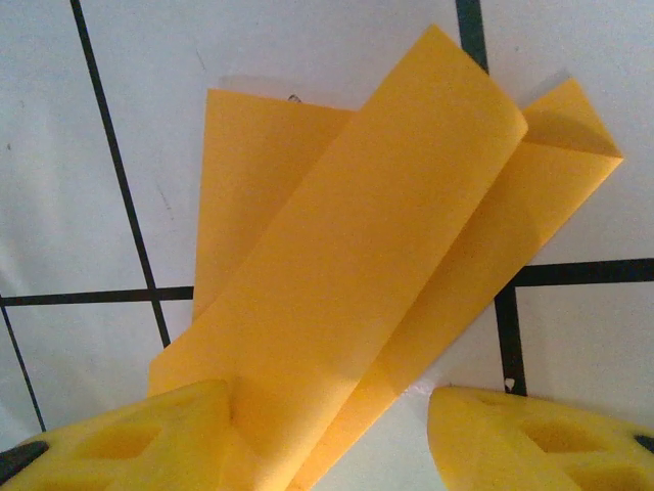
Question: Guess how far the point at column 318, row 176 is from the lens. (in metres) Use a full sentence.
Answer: The camera depth at the point at column 318, row 176 is 0.076m.

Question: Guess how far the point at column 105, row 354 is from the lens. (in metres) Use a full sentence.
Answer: The camera depth at the point at column 105, row 354 is 0.134m.

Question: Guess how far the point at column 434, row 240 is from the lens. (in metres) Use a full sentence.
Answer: The camera depth at the point at column 434, row 240 is 0.067m.

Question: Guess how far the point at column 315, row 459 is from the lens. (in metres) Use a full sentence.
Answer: The camera depth at the point at column 315, row 459 is 0.096m.

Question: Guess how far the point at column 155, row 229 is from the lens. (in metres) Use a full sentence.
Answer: The camera depth at the point at column 155, row 229 is 0.108m.

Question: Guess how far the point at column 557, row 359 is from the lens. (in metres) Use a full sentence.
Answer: The camera depth at the point at column 557, row 359 is 0.070m.

